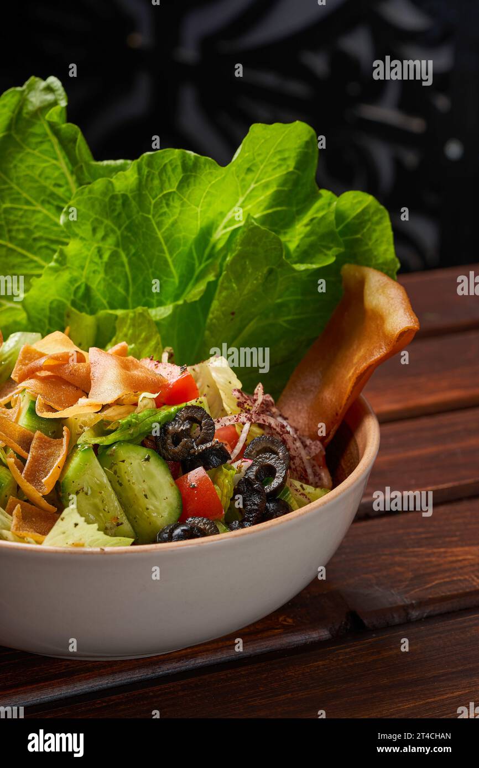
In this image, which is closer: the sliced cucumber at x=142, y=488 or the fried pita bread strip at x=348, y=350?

The sliced cucumber is nearer the lens.

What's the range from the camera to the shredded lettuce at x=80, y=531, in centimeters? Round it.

The shredded lettuce at x=80, y=531 sits about 48 cm away.

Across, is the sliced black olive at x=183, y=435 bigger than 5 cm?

No.

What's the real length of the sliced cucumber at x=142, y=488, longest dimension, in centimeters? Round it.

Probably 4 cm.

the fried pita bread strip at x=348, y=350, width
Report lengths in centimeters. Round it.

My estimate is 3 cm.

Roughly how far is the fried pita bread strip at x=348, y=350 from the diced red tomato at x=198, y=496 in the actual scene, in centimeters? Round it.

About 13 cm apart.

